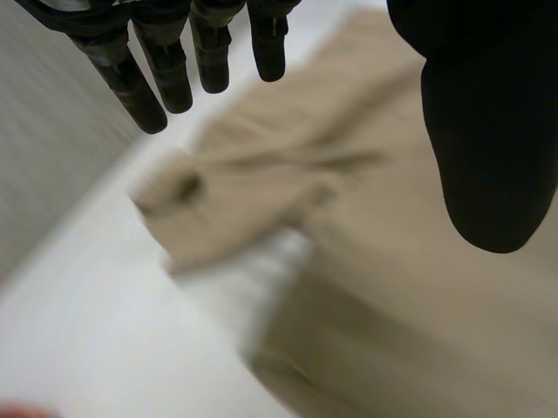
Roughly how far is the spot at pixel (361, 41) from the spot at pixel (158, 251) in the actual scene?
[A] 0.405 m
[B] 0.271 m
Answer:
[A]
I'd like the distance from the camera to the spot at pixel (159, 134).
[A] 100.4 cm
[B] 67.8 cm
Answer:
[B]
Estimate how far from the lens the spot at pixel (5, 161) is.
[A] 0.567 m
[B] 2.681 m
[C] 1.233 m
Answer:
[A]
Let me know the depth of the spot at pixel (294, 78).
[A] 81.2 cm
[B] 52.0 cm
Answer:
[B]
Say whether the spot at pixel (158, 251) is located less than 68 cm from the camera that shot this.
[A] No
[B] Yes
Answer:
[B]
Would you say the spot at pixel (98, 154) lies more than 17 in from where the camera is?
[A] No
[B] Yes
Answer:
[B]
